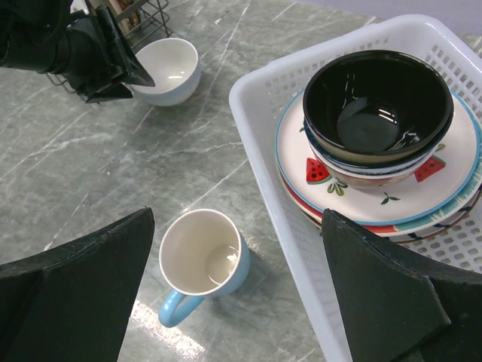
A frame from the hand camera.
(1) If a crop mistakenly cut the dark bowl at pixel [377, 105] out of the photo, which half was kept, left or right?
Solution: left
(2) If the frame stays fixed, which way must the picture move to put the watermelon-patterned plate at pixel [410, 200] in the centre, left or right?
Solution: left
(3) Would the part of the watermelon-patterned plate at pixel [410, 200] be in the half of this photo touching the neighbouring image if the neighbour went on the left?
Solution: no
